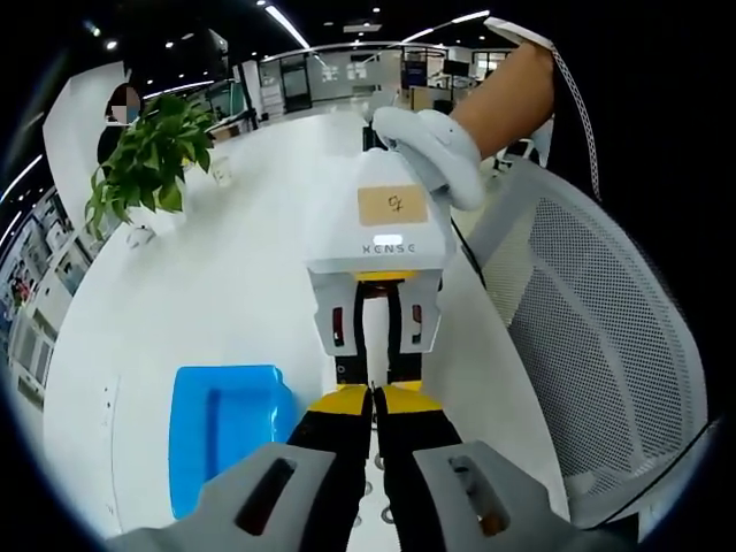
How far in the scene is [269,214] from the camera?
17.47 inches

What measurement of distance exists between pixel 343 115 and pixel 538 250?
4.544ft

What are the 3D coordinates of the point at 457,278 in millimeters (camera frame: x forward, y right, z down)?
(304, 110, 2)

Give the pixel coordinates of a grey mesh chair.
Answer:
[597,345]

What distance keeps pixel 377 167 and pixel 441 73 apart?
5.805m

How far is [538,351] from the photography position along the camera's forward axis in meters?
0.242

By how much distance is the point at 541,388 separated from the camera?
0.736 feet

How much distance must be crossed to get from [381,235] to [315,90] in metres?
6.311

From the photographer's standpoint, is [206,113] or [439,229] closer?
[439,229]

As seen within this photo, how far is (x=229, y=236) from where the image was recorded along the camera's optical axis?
0.405 metres

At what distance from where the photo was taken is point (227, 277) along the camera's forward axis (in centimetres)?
32.9

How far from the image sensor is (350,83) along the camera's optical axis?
4.316m

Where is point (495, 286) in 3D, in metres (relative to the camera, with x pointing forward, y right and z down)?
(0.318, 0.176, 0.014)

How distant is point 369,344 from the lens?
0.249 meters

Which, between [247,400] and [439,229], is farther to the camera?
[247,400]

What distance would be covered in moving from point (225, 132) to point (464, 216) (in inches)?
107.31

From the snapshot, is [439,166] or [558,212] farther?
[558,212]

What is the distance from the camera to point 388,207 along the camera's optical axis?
85 mm
